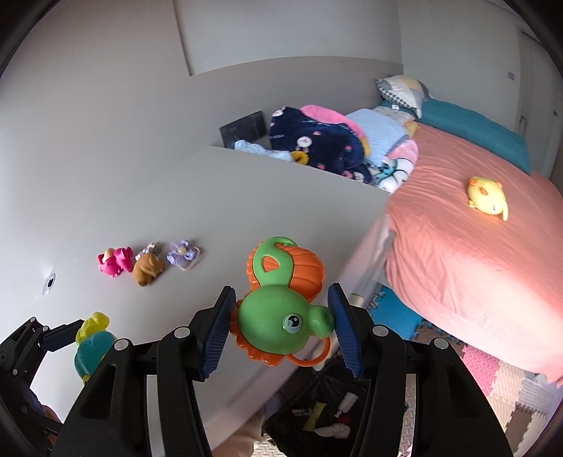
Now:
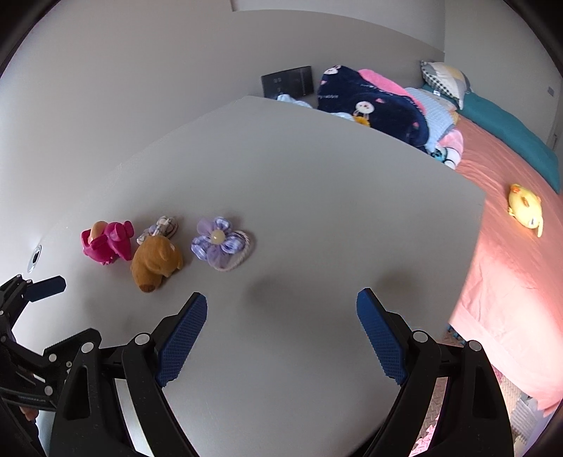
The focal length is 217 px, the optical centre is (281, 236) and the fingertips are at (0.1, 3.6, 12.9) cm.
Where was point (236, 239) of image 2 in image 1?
[192, 251]
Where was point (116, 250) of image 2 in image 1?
[122, 266]
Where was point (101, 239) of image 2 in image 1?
[112, 259]
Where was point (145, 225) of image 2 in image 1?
[139, 249]
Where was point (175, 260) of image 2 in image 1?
[159, 266]
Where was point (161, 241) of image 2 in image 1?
[150, 255]
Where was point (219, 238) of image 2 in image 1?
[182, 251]
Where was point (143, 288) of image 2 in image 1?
[140, 283]
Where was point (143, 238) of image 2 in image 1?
[139, 256]
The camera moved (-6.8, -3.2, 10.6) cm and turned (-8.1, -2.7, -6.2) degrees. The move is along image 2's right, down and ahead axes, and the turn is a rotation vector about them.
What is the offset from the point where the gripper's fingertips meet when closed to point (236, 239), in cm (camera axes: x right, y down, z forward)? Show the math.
Same point in image 1: (192, 251)
Lens distortion: too large to triangulate
Estimated depth ≈ 16.3 cm
Right of the camera = (x − centre x) × depth ÷ focal length = (236 − 281) × 16.3 ÷ 217 = -3.4 cm
Down from the camera = (y − centre y) × depth ÷ focal length = (239 − 236) × 16.3 ÷ 217 = 0.2 cm
From the fingertips = (right, down, depth) − fingertips = (-3.4, 0.2, 16.3) − (0.1, 3.6, 12.9) = (-3.5, -3.4, 3.4) cm
Would closing now pinch that exact spot? no
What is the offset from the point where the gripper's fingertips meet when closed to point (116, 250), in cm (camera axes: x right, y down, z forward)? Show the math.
Same point in image 1: (122, 266)
Lens distortion: significant, but it mostly cancels in the depth
Without the rotation = (122, 266) rotated by (8.1, 2.7, 6.2) degrees = (137, 219)
Disparity in y = 219 − 250 = -31 px
Pixels from centre = 219 − 236 = -17 px
Depth = (focal length × move down − pixels from centre × move ahead) ÷ disparity = (217 × (-3.2) − (-17) × 10.6) ÷ (-31) = (-694.4 − (-180.2)) ÷ (-31) = -514.2 ÷ (-31) = 16.6 cm
Right of the camera ≈ -16.2 cm
Down from the camera ≈ 1.3 cm
From the fingertips = (right, down, depth) − fingertips = (-16.2, 1.3, 16.6) − (0.1, 3.6, 12.9) = (-16.3, -2.3, 3.7) cm
Would closing now pinch that exact spot? no
